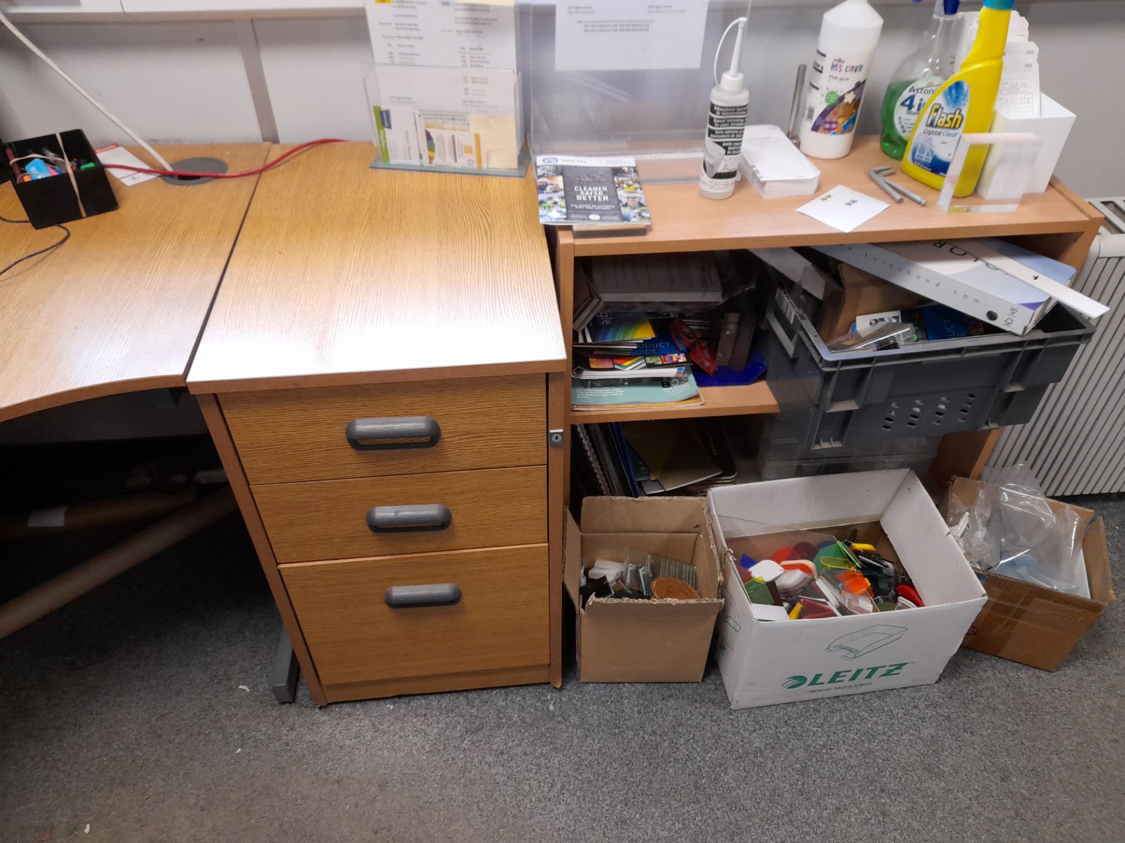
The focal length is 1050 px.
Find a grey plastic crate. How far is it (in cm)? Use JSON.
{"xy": [912, 379], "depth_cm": 165.6}
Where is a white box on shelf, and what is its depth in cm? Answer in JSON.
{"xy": [847, 637], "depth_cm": 176.6}
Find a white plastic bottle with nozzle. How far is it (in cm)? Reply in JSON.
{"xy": [725, 126], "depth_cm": 156.7}
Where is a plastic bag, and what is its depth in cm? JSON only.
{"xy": [1020, 532], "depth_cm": 197.3}
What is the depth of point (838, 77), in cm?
165.5
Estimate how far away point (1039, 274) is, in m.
1.58
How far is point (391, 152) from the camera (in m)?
1.77
